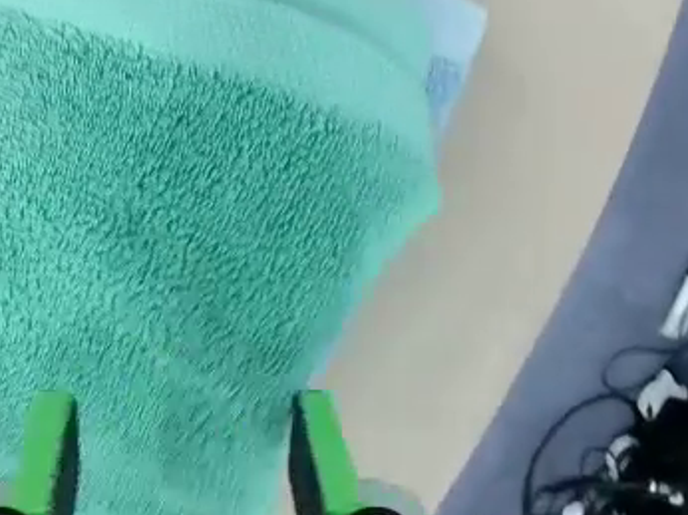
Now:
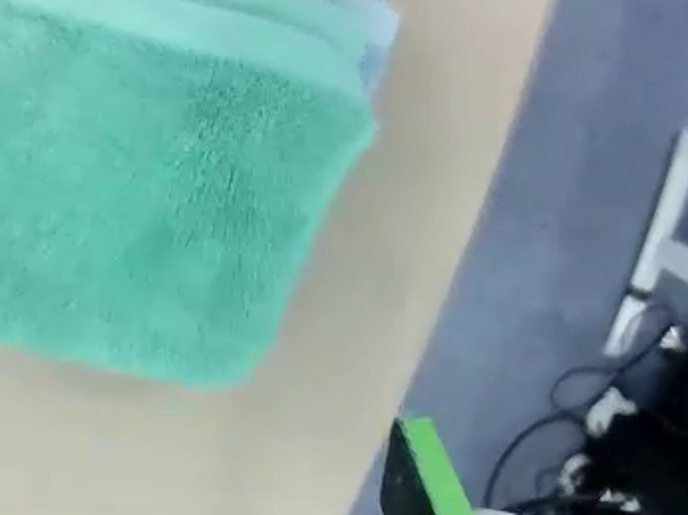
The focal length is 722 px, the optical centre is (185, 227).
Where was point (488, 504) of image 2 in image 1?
[528, 482]
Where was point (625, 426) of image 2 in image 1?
[675, 411]
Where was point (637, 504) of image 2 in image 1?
[681, 497]
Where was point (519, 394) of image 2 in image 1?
[570, 372]
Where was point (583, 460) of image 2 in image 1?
[629, 442]
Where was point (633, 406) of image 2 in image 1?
[685, 391]
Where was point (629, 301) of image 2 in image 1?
out of view
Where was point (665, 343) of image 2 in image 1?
out of view
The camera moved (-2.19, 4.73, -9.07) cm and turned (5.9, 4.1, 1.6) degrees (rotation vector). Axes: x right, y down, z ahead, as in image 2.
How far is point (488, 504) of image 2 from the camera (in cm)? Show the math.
In image 1: (528, 482)
Lens distortion: too large to triangulate
Depth ~ 145.5 cm
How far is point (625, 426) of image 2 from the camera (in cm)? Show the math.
In image 1: (675, 411)
Lens distortion: too large to triangulate
Depth ~ 132.8 cm
